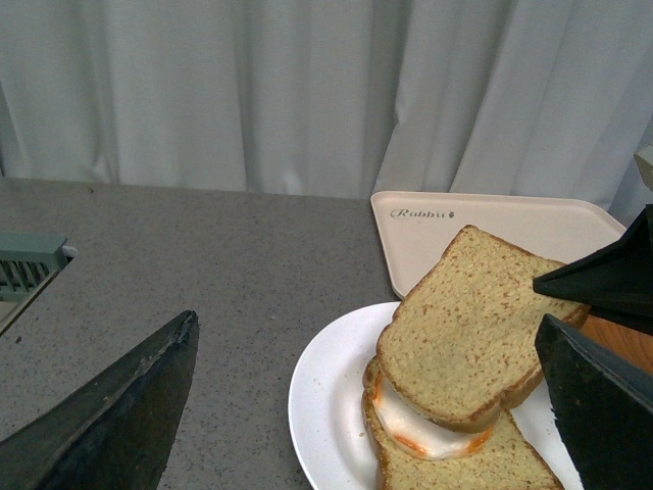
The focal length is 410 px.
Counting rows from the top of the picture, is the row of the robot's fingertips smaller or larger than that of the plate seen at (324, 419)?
smaller

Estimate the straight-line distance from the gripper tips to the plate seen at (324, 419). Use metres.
0.226 metres

